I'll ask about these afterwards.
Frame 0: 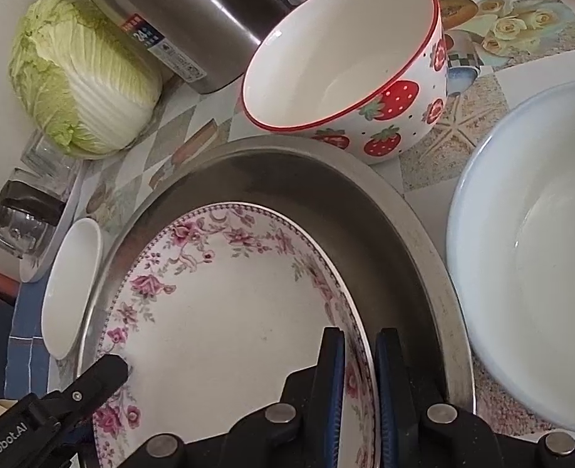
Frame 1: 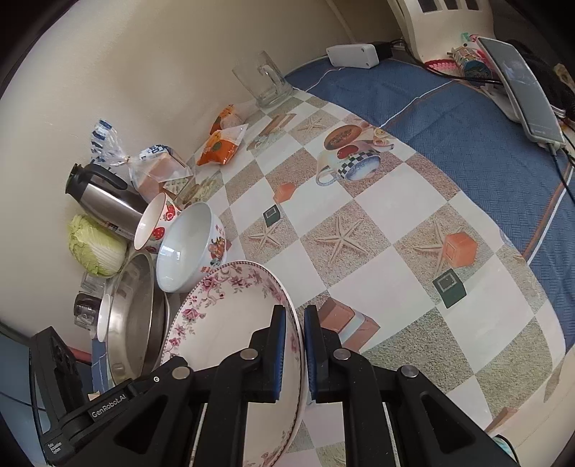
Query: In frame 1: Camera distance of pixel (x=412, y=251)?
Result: 156 millimeters
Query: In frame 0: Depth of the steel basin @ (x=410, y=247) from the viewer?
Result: 109 millimeters
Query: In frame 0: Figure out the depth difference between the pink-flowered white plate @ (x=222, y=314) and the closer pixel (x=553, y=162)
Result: 68 millimeters
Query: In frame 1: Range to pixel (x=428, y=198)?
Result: 162 millimeters
